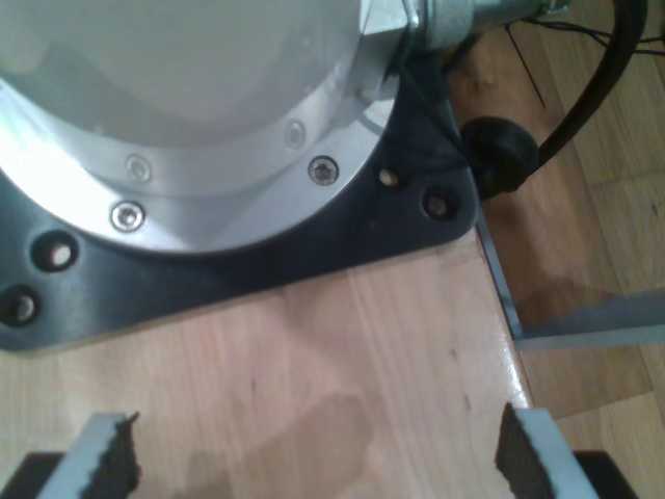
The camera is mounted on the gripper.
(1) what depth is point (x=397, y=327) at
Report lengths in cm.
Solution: 19.2 centimetres
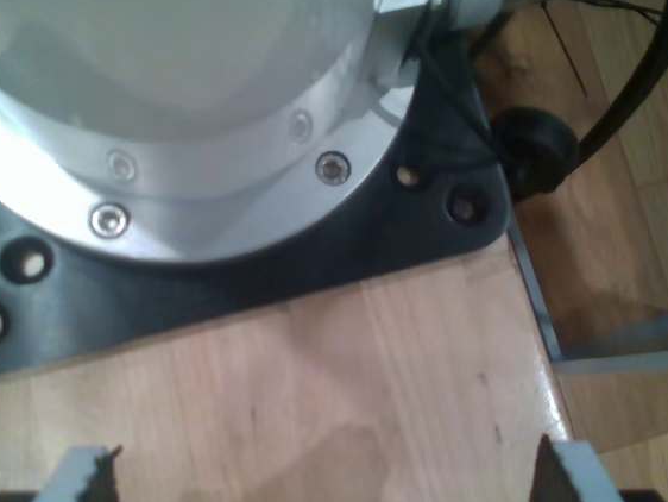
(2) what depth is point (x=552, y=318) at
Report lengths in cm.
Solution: 95.6 centimetres
